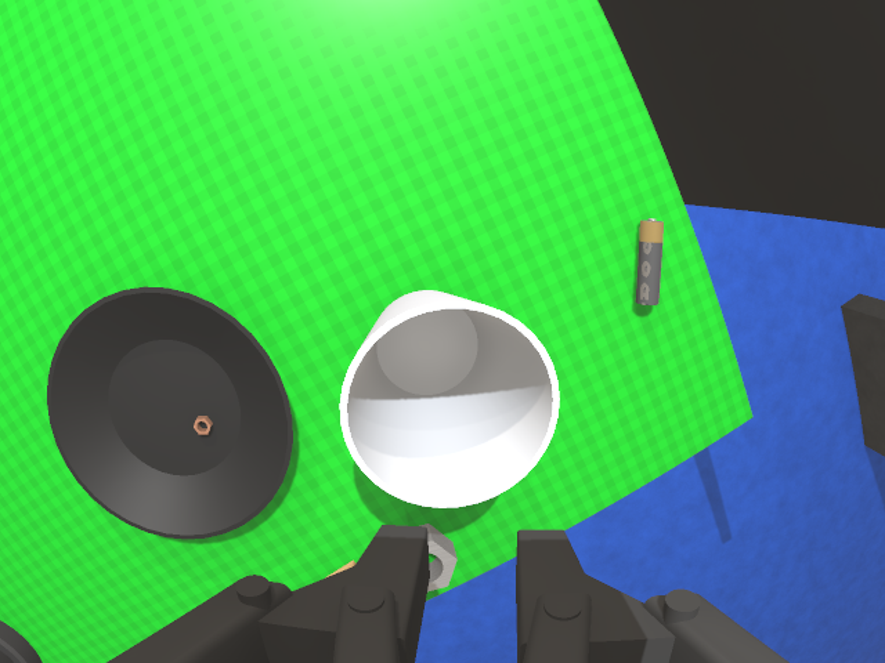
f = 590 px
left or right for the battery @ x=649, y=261 right
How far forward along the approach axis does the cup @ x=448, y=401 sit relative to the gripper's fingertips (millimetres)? 230 millimetres
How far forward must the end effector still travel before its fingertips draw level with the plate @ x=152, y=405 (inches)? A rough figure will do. 8 inches
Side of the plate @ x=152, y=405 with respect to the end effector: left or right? left
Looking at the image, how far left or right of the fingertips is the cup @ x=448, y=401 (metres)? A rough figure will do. 0.03 metres to the left
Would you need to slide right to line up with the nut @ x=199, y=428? no
